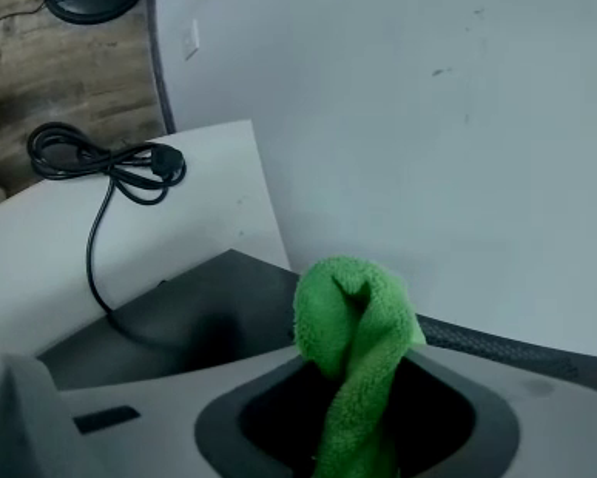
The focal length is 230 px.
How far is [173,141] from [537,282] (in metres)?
0.57

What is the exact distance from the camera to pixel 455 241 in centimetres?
31.6

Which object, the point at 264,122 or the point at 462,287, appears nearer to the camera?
the point at 462,287

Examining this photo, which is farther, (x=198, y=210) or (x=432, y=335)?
(x=198, y=210)

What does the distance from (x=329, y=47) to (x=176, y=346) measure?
1.458 feet

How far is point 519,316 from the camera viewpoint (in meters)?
0.28

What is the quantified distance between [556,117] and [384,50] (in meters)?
0.25

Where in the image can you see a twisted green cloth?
(355, 329)

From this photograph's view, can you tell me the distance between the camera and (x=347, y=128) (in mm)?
364

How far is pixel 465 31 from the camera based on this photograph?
179mm

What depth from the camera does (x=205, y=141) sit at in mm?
314

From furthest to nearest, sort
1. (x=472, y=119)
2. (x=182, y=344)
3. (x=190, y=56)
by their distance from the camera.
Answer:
(x=190, y=56) > (x=472, y=119) > (x=182, y=344)

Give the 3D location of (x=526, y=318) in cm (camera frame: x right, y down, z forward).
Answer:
(38.8, 14.8, 27.2)

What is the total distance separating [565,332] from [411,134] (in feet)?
1.47

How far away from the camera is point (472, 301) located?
336 millimetres

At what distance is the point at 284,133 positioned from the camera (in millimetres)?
464

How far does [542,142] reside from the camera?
173mm

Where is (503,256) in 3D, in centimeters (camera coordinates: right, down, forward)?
(31.1, 3.0, 26.9)
